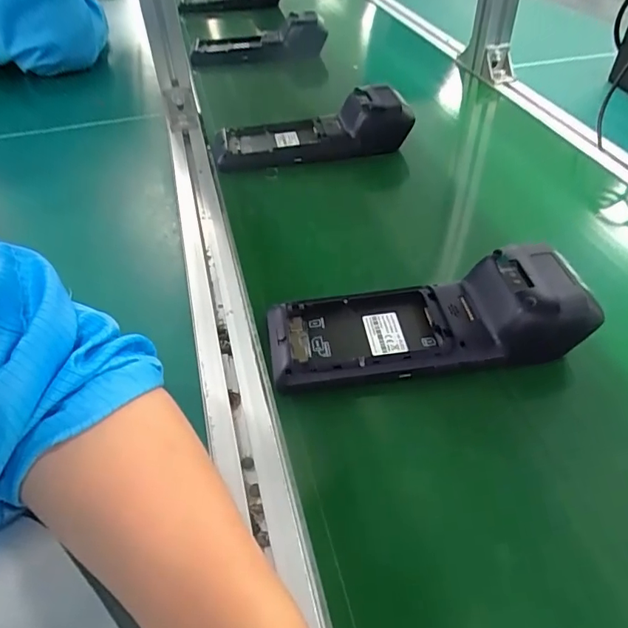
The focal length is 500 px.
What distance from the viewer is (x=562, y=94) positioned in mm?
640

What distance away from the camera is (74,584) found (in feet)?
0.837

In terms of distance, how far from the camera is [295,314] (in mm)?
381

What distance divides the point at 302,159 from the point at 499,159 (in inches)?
13.69

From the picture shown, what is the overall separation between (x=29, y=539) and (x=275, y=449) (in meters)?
0.140

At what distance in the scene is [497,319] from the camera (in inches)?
13.52

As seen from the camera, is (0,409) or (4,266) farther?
(4,266)

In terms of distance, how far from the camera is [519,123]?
67.5cm

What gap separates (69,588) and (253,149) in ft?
1.479

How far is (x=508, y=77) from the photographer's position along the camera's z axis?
0.627 m

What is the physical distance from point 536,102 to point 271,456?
0.587m

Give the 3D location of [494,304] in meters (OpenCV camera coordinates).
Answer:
(0.125, -0.007, 0.346)

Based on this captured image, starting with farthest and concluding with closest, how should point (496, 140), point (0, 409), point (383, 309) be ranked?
1. point (496, 140)
2. point (383, 309)
3. point (0, 409)

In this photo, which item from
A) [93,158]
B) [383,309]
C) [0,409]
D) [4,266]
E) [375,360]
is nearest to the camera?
[0,409]

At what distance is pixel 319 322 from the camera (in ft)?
1.231

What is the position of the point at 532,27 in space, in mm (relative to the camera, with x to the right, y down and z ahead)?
(262, -344, 600)

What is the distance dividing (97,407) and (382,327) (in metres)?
0.201

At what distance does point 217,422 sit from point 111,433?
3.54 inches

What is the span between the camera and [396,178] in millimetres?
568

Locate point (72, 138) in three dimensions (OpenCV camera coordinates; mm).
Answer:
(-308, -224, 637)

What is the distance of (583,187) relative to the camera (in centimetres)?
75.0

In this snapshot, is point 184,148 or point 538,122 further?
point 538,122

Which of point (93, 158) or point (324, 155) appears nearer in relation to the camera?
point (324, 155)
